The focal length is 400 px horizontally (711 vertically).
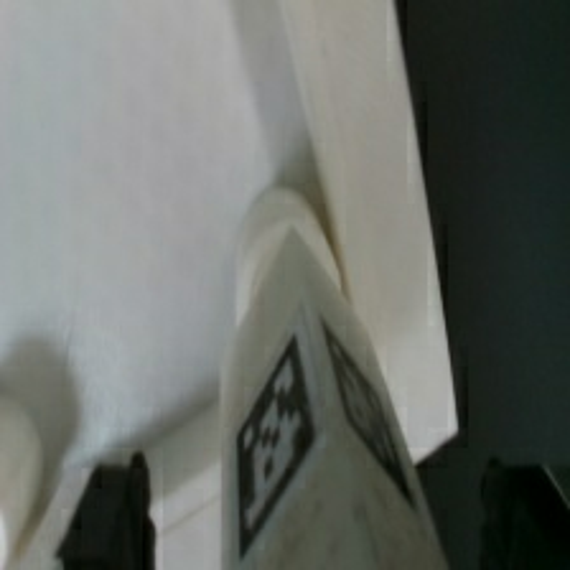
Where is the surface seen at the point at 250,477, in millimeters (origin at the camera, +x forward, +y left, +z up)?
(82, 8, -23)

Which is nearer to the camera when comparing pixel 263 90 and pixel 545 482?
pixel 545 482

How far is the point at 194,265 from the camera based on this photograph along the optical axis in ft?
0.473

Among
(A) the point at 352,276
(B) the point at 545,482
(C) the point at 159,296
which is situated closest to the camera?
(B) the point at 545,482

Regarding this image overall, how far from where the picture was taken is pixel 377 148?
11.7cm

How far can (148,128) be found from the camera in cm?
13.4

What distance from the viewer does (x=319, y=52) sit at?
0.110 m

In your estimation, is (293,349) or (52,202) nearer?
(293,349)

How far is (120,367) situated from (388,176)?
10.2 cm

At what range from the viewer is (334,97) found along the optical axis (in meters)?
0.113

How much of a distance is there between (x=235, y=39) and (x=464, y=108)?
0.270ft

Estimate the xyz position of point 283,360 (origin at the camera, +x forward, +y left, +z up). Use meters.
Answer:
(0.089, 0.001, -0.010)

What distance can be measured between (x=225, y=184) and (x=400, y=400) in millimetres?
73

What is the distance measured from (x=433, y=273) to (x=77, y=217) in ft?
0.388

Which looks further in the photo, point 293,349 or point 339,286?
point 339,286

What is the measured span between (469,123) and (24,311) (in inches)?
6.41

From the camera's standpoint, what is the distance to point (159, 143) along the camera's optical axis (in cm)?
13.6

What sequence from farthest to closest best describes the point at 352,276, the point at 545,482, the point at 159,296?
the point at 159,296 → the point at 352,276 → the point at 545,482

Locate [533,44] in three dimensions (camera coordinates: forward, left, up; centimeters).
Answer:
(14.4, -8.7, 4.7)

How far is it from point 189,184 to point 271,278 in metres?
0.045

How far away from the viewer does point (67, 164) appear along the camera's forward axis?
13.4 cm

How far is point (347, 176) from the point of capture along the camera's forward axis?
11.7 centimetres

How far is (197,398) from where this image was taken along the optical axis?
15.3 centimetres
